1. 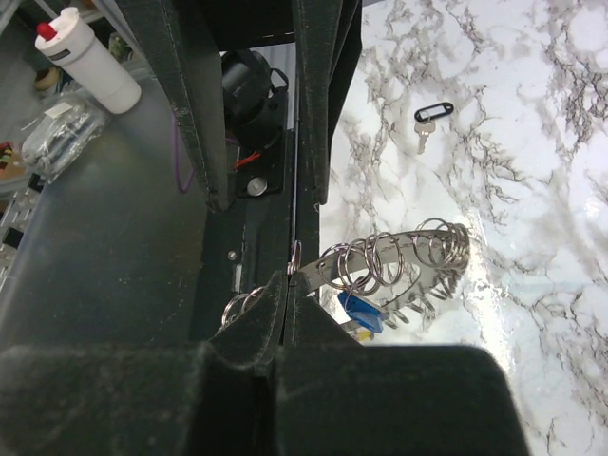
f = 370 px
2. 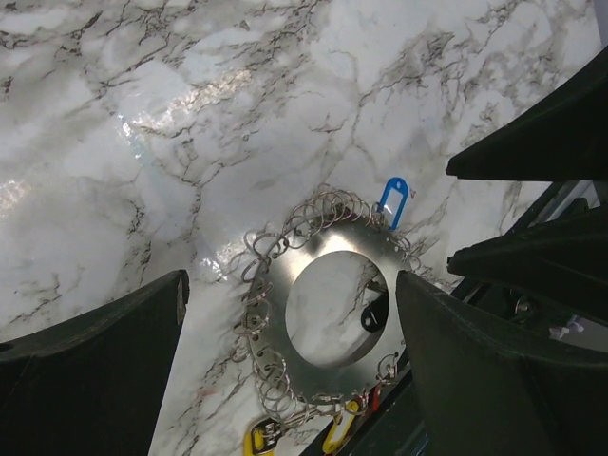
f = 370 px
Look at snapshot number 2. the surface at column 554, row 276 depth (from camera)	16.0 cm
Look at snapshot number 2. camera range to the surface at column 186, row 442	22.7 cm
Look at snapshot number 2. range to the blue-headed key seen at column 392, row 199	30.6 cm
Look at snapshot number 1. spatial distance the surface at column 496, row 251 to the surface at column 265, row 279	25.3 cm
